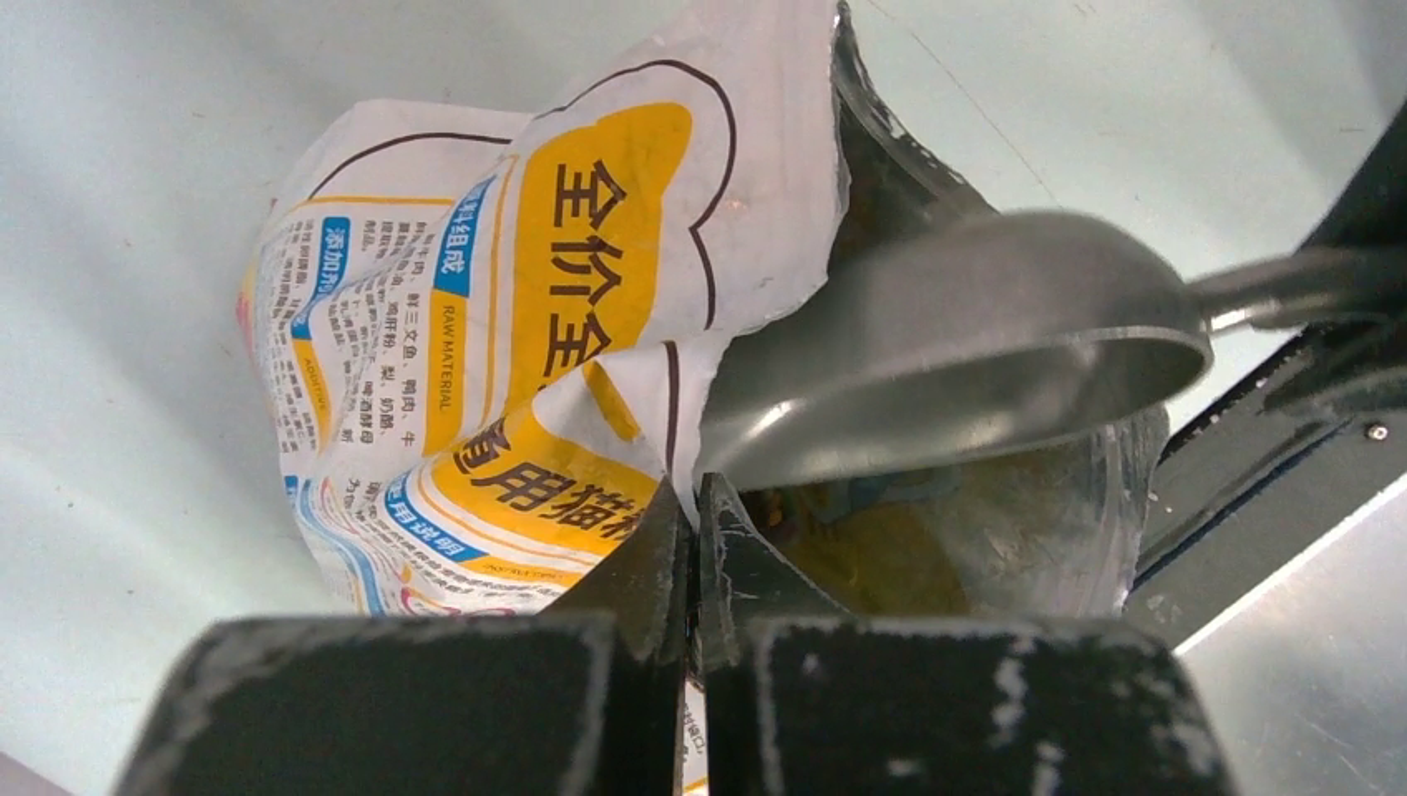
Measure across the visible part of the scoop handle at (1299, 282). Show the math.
Physical size ≈ 1.4 cm
Endpoints: (1297, 252), (1302, 324)
Size in pixels = √((1302 − 1297)² + (324 − 252)²) = 72 px
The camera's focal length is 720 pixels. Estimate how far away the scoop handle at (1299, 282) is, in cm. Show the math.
Distance from the camera = focal length × physical size ÷ size in pixels = 720 × 1.4 ÷ 72 = 14.0 cm
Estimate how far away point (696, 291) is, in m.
0.13
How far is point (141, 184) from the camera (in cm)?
35.0
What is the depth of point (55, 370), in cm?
37.2
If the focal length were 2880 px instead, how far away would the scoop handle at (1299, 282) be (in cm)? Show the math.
Distance from the camera = focal length × physical size ÷ size in pixels = 2880 × 1.4 ÷ 72 = 56.0 cm
